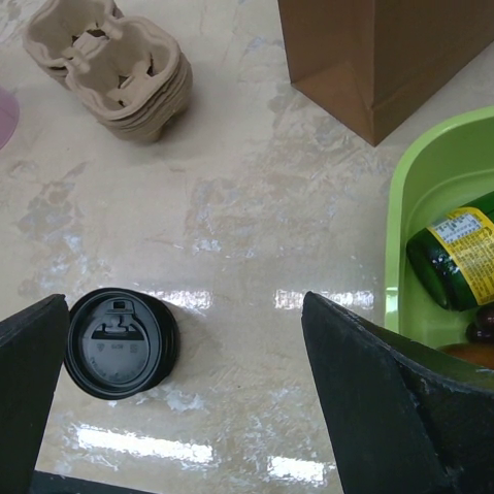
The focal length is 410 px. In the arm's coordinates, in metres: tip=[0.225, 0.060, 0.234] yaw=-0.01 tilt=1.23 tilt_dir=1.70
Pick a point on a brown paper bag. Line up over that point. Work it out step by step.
Brown paper bag: at (368, 59)
Where the gripper would land: (285, 352)
Error right in the picture ≈ 0.090 m
Error up in the picture ≈ 0.184 m
Picture right, in the arm's axes = (cos(yaw), sin(yaw)) = (cos(-0.01), sin(-0.01)) = (1.000, -0.010)
Picture up, in the arm's axes = (-sin(yaw), cos(yaw)) = (0.010, 1.000)
Move = error right × picture right + error up × picture up = 0.090 × (1.000, -0.010) + 0.184 × (0.010, 1.000) = (0.092, 0.183) m
Target = tip + move = (0.225, 0.060) + (0.092, 0.183) = (0.317, 0.243) m
Length of the move = √(0.092² + 0.183²) = 0.205 m
Lined up to begin with (within 0.02 m)? 0.205 ≥ 0.02, so no
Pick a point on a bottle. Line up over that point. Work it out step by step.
Bottle: at (458, 255)
Where the gripper would land: (285, 352)
Error right in the picture ≈ 0.127 m
Error up in the picture ≈ 0.050 m
Picture right, in the arm's axes = (cos(yaw), sin(yaw)) = (cos(-0.01), sin(-0.01)) = (1.000, -0.010)
Picture up, in the arm's axes = (-sin(yaw), cos(yaw)) = (0.010, 1.000)
Move = error right × picture right + error up × picture up = 0.127 × (1.000, -0.010) + 0.050 × (0.010, 1.000) = (0.128, 0.049) m
Target = tip + move = (0.225, 0.060) + (0.128, 0.049) = (0.353, 0.109) m
Length of the move = √(0.128² + 0.049²) = 0.137 m
Lined up to begin with (within 0.02 m)? 0.137 ≥ 0.02, so no
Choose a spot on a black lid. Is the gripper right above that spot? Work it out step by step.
Black lid: at (123, 342)
Where the gripper would land: (285, 352)
Error right in the picture ≈ -0.127 m
Error up in the picture ≈ 0.008 m
Picture right, in the arm's axes = (cos(yaw), sin(yaw)) = (cos(-0.01), sin(-0.01)) = (1.000, -0.010)
Picture up, in the arm's axes = (-sin(yaw), cos(yaw)) = (0.010, 1.000)
Move = error right × picture right + error up × picture up = -0.127 × (1.000, -0.010) + 0.008 × (0.010, 1.000) = (-0.127, 0.009) m
Target = tip + move = (0.225, 0.060) + (-0.127, 0.009) = (0.098, 0.069) m
Length of the move = √((-0.127)² + 0.009²) = 0.127 m
Lined up (within 0.02 m)? 0.127 ≥ 0.02, so no
